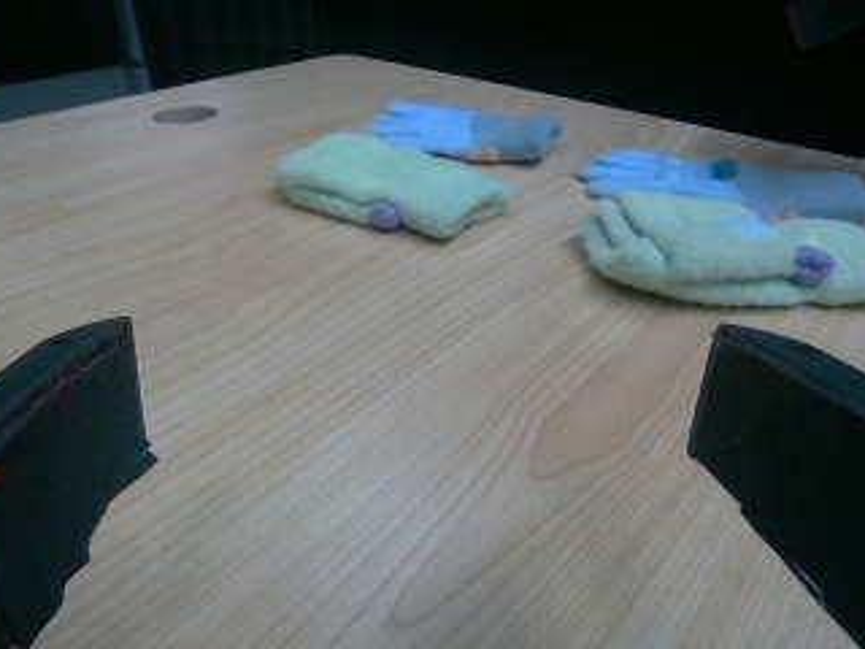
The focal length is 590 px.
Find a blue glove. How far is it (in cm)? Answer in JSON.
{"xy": [452, 131], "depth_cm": 38.9}
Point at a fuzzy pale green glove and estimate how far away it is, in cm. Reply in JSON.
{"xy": [371, 182], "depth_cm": 29.3}
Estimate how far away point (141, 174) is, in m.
0.356
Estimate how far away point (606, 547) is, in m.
0.146
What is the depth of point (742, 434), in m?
0.082
